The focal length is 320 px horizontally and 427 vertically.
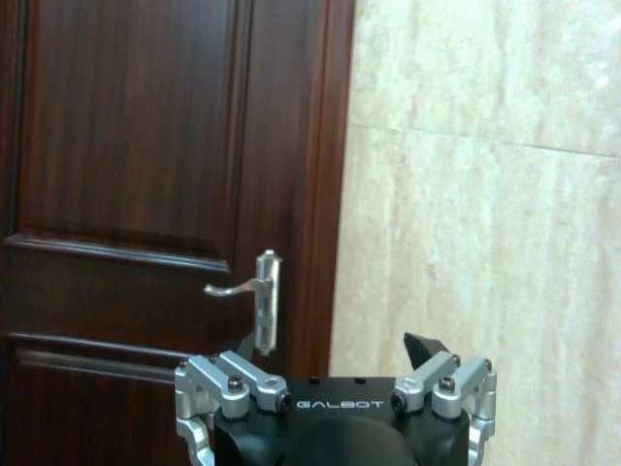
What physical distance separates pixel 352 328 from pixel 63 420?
1.958 ft

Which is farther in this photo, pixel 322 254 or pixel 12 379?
pixel 12 379

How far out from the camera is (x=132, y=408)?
0.618 m

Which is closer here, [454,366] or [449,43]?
[454,366]

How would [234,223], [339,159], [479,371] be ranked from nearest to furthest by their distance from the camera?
[479,371] < [339,159] < [234,223]

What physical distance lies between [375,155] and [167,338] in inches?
18.47

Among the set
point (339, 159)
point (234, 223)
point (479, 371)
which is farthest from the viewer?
point (234, 223)

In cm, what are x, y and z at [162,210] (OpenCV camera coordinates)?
(-29.4, -3.6, 60.9)

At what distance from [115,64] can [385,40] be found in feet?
1.670

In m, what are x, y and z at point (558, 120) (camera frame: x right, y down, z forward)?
(0.387, -0.135, 0.500)

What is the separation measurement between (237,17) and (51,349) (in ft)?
1.992

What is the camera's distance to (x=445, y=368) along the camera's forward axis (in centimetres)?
14.7

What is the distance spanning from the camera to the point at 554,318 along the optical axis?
50.3 cm

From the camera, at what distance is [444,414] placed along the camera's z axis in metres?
0.128

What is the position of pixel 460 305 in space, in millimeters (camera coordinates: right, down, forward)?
(233, 84, 503)

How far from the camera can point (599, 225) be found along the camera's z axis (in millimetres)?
502

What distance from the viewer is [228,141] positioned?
604 millimetres

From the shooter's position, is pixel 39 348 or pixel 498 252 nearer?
pixel 498 252

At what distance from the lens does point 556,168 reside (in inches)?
19.70

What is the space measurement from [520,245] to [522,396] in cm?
18.3

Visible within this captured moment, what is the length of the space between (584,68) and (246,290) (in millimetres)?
614

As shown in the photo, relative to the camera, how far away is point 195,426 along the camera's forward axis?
14.6cm

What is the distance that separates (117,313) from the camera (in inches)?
24.13
